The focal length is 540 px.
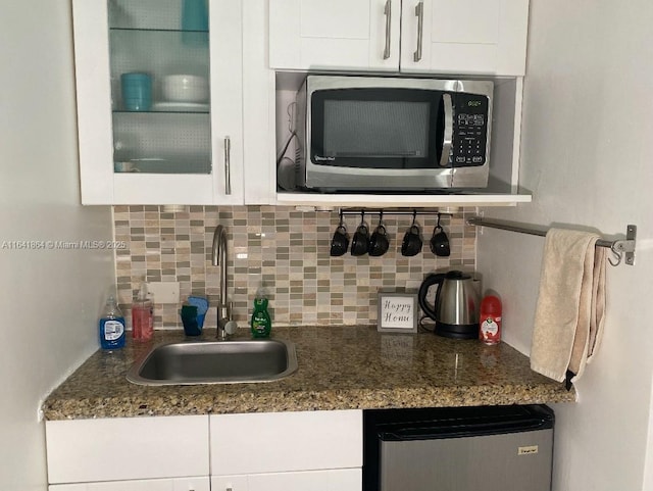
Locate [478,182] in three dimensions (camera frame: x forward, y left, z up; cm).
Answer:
(163, -46, 19)

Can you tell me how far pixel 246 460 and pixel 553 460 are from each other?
878 mm

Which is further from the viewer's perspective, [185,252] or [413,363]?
[185,252]

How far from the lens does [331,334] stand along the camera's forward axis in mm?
1958

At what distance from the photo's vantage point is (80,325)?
1639 mm

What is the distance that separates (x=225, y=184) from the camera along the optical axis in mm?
1651

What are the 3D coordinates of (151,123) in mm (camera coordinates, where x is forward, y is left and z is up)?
(1667, 539, 377)

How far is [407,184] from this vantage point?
5.25 feet

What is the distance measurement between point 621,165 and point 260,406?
3.47ft

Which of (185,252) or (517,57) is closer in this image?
(517,57)

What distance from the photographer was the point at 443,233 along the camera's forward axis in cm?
200

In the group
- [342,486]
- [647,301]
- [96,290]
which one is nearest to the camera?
[647,301]

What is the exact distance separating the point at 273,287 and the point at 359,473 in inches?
30.3

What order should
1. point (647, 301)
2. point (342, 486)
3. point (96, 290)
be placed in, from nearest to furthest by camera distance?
point (647, 301), point (342, 486), point (96, 290)

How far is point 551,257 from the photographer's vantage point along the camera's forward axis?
55.2 inches

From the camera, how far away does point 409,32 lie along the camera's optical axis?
161 centimetres

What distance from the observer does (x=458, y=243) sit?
207 cm

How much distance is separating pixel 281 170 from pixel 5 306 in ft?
3.31

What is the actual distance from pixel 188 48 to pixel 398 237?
981mm

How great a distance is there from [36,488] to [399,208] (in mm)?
1411

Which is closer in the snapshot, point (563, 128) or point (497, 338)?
point (563, 128)

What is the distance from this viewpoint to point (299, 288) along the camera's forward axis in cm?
202

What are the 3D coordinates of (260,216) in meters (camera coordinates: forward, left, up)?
(1.98, 0.24, 0.10)
